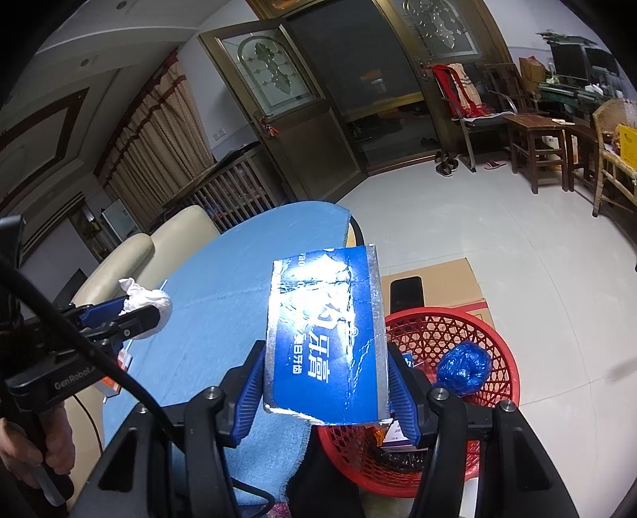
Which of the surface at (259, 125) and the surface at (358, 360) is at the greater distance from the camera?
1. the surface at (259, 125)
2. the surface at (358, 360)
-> 1.
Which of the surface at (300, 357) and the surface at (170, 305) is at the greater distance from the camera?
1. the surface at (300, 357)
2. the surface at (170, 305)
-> 2.
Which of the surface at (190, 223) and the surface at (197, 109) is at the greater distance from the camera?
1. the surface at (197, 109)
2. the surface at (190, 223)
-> 1.
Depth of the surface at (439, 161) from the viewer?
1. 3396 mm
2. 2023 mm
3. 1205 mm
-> 2.
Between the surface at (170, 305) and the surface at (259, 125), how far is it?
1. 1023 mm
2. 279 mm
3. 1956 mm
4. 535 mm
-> 3.
